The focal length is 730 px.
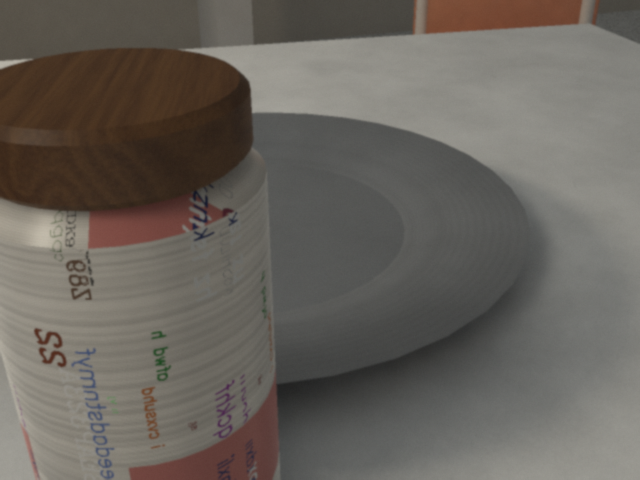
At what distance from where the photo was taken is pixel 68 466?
0.508 feet

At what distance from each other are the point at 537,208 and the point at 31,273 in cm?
27.9

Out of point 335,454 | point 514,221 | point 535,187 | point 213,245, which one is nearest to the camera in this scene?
point 213,245

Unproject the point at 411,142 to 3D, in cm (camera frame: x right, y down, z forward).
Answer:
(5.0, -5.3, 40.0)

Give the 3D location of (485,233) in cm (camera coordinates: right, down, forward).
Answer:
(7.1, -0.3, 31.1)

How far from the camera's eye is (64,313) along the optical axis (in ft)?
0.44

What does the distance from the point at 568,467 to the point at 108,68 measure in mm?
167

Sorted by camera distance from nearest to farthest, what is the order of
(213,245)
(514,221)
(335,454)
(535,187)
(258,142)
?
(213,245)
(335,454)
(514,221)
(535,187)
(258,142)

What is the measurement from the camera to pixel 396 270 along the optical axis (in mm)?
298

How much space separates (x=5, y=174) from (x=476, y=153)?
33.1cm

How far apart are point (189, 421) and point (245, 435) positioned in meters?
0.02

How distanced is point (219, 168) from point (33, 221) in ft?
0.11

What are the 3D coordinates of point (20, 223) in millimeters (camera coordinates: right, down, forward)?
(-53, -3, 129)

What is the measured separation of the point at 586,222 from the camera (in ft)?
1.14

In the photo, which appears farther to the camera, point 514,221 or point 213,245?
point 514,221

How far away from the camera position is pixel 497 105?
49.4cm

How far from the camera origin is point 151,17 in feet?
11.68

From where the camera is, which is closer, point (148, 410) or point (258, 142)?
point (148, 410)

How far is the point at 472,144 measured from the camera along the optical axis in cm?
43.3

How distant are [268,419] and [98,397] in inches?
1.80

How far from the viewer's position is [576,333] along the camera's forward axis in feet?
0.89

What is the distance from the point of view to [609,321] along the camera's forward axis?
10.88 inches

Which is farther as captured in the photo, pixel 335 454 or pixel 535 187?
pixel 535 187
